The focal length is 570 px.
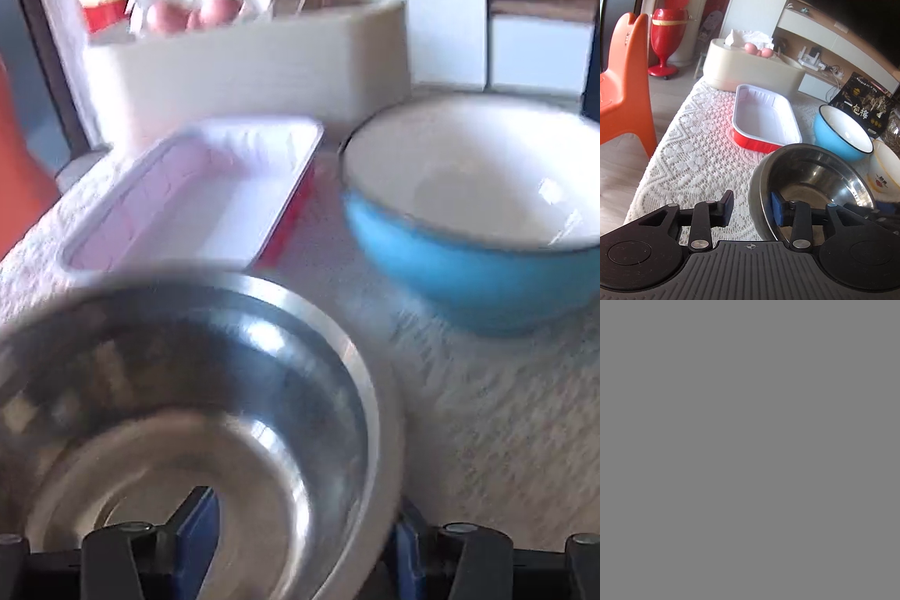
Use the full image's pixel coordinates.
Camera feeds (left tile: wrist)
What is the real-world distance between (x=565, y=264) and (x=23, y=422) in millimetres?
192

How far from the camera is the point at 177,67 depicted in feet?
1.253

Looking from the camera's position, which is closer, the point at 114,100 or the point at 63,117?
the point at 114,100

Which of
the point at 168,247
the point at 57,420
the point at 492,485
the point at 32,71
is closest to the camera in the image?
the point at 57,420

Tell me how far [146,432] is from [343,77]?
0.289 metres

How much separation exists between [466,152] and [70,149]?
1.461 m

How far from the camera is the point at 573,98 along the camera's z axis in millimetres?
1484

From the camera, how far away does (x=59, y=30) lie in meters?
1.309

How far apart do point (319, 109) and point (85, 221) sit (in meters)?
0.181

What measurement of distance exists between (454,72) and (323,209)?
54.82 inches

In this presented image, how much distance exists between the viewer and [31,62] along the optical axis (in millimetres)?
1341

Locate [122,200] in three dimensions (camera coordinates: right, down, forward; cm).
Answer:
(-10.9, -6.4, 34.7)

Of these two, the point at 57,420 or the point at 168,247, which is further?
the point at 168,247

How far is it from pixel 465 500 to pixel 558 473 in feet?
0.128

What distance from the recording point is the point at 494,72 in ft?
4.949

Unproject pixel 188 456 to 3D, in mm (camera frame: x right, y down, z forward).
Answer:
(-35, 49, 178)

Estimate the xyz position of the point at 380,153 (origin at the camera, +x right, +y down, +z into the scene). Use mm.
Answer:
(39, -72, 275)

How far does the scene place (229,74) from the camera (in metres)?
0.383

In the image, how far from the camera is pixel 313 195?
0.371m

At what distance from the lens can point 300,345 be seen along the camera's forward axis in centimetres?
16.8

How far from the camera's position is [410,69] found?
40.7cm

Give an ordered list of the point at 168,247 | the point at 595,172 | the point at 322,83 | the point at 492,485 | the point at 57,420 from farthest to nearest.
the point at 322,83 > the point at 168,247 > the point at 595,172 > the point at 492,485 > the point at 57,420

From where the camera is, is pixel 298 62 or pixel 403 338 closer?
pixel 403 338
